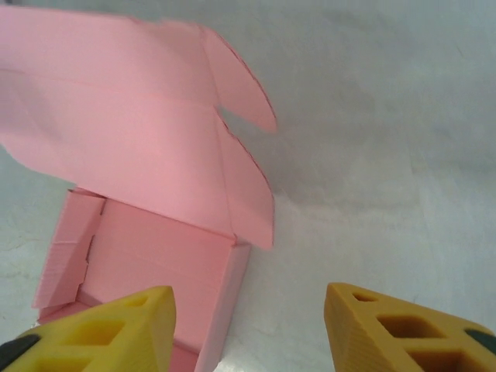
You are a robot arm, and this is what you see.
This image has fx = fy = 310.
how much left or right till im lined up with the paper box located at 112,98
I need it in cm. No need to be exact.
7 cm to the left.
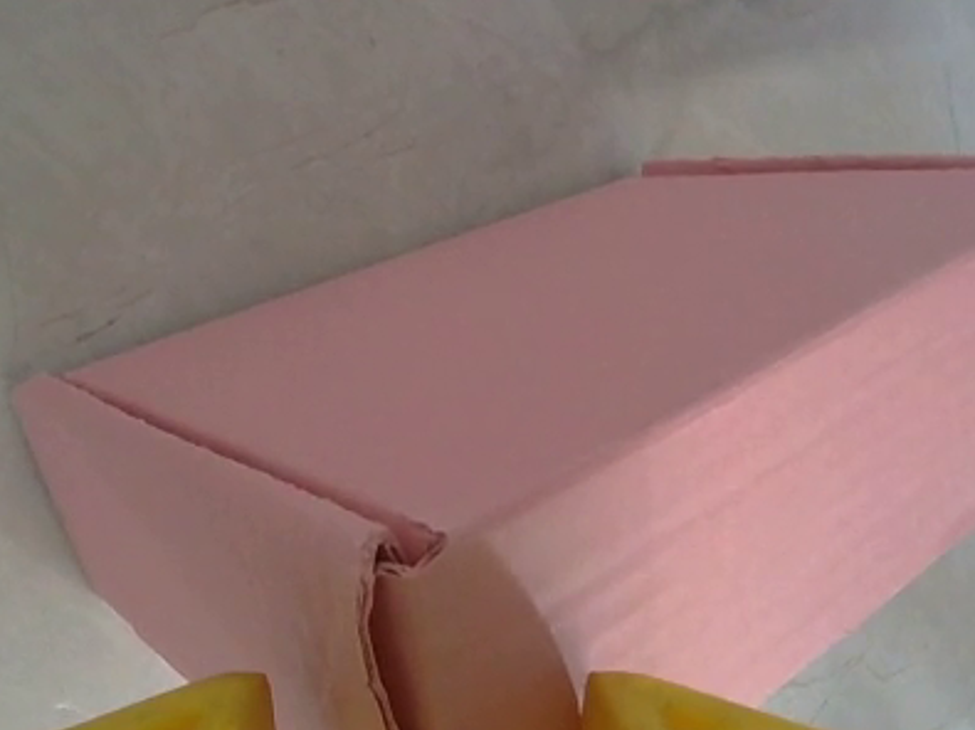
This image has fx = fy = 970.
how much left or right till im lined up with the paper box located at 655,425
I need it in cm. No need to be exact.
2 cm to the right.
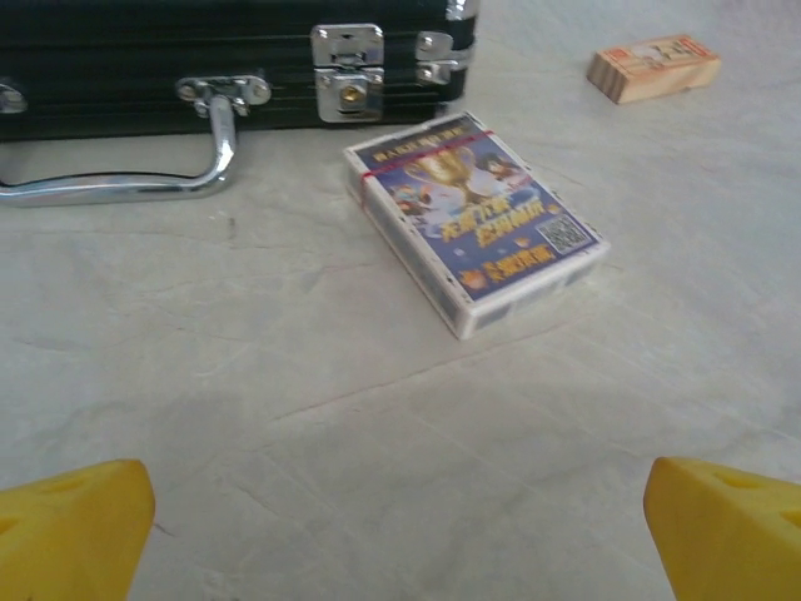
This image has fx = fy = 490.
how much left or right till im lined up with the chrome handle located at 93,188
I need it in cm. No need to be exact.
12 cm to the left.
